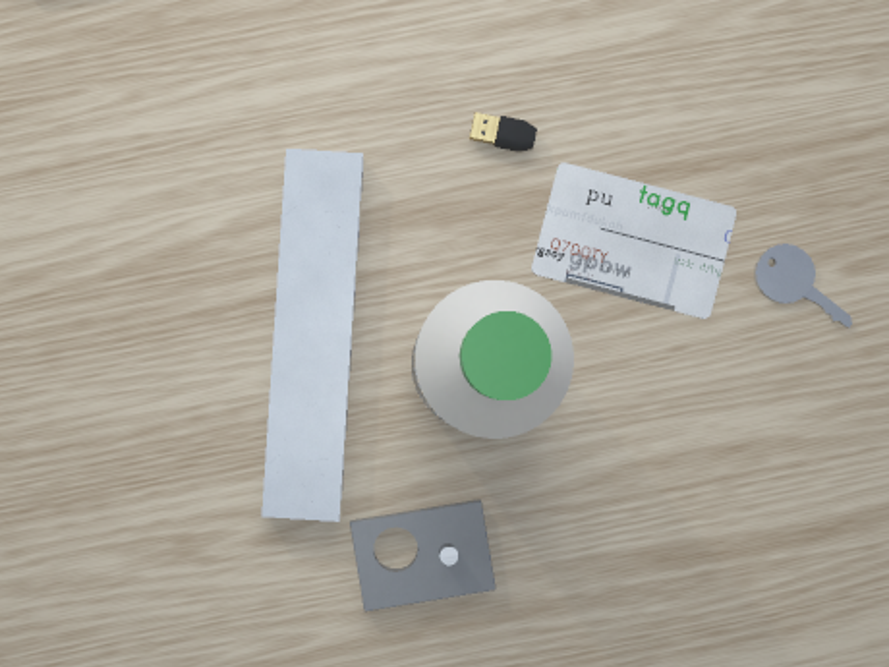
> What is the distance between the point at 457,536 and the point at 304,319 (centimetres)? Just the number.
12.0
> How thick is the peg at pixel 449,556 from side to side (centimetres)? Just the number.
0.8
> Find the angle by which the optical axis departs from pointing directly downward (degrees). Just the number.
4
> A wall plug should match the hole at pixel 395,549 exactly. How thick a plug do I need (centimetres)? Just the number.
2.0
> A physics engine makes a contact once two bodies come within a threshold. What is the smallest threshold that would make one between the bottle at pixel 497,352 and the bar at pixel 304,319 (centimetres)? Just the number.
2.8
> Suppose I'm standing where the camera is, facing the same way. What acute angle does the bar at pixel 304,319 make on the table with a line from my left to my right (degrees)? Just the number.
86
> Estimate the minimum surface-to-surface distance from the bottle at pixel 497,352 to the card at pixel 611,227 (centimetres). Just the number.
2.1
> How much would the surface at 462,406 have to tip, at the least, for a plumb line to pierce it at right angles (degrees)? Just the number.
57
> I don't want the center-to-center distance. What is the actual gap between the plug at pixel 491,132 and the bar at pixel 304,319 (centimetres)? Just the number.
5.0
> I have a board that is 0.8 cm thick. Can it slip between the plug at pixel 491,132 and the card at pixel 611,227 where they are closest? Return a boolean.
true
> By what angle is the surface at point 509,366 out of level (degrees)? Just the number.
0
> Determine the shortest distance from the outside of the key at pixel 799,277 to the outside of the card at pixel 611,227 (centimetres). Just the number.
1.5
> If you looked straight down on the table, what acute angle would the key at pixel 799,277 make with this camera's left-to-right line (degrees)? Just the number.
20
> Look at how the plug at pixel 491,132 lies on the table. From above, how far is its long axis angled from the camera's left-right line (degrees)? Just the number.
12
